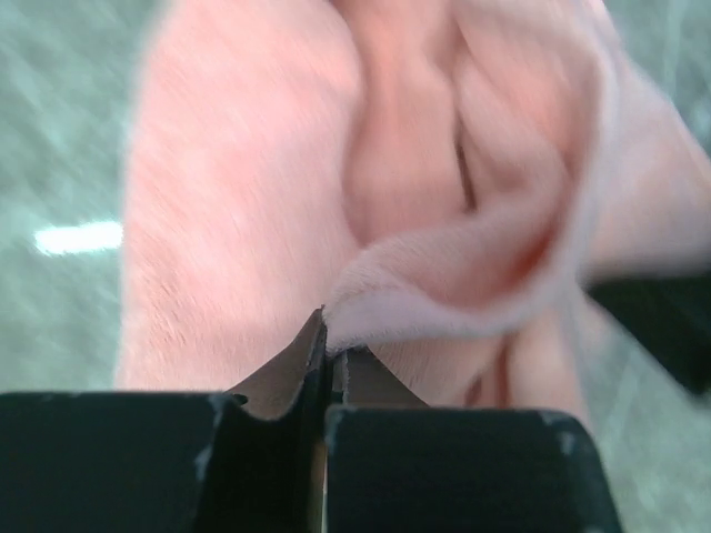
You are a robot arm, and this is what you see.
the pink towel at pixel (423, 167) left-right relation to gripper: right
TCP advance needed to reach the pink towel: 9.3 cm
